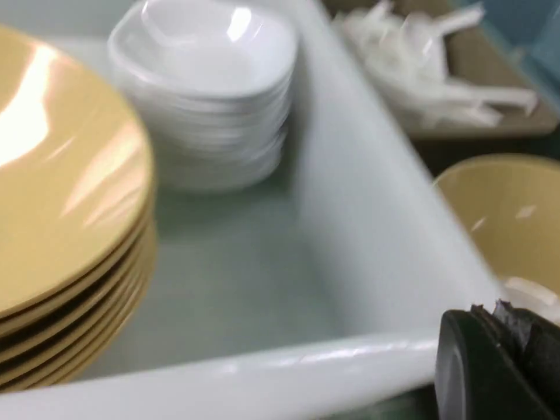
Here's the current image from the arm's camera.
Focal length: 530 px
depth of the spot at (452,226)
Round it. 11 inches.
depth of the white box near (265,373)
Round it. 9 inches.
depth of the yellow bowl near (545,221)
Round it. 17 inches.
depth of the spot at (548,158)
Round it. 21 inches.
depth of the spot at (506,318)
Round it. 4 inches.
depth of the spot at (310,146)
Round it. 17 inches.
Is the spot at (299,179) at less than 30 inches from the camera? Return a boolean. True
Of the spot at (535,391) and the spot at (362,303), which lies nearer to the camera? The spot at (535,391).
